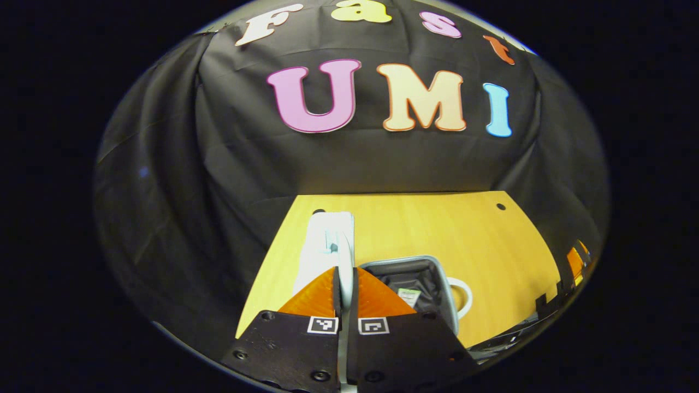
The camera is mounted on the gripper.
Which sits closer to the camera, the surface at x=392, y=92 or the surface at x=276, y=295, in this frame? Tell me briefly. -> Going with the surface at x=276, y=295.
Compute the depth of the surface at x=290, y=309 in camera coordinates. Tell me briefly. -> I'd say 7.4 centimeters.
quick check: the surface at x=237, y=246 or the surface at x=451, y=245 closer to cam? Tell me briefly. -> It looks like the surface at x=451, y=245 is nearer.
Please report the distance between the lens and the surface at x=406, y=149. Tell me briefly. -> It's roughly 61.7 centimeters from the lens.
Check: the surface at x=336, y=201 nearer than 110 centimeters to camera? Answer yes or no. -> yes
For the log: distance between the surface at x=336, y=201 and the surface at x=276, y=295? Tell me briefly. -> It's about 50.8 centimeters.
